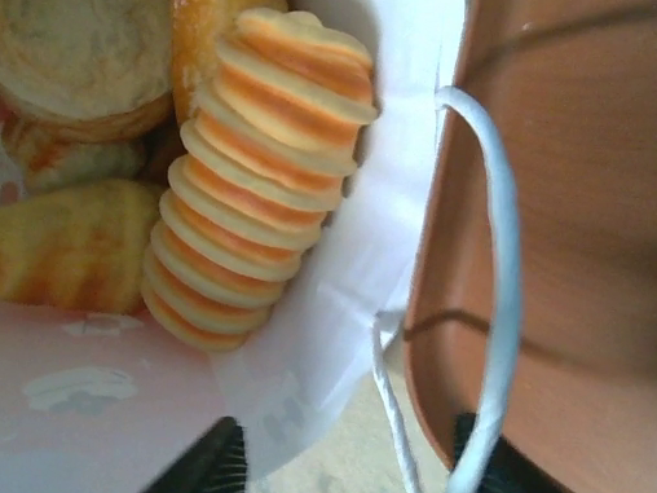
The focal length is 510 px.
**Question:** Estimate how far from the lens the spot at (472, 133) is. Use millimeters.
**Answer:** 143 mm.

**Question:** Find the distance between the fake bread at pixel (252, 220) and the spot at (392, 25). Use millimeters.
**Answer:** 87 mm.

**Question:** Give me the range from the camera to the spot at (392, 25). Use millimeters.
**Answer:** 185 mm.

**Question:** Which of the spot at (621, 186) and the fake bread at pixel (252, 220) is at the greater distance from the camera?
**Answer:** The fake bread at pixel (252, 220).

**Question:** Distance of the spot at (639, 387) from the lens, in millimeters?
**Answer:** 102 mm.

